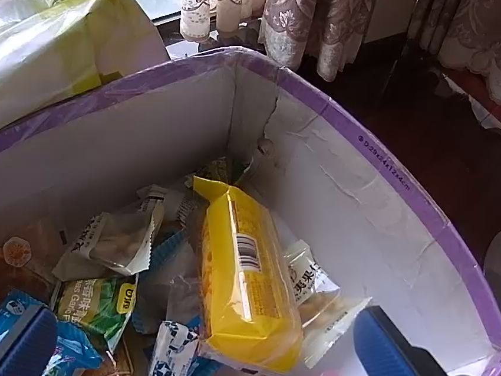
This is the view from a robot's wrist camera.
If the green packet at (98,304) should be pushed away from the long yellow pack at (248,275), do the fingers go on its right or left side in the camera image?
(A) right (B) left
A
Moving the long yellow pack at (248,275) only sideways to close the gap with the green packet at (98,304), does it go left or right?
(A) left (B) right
A
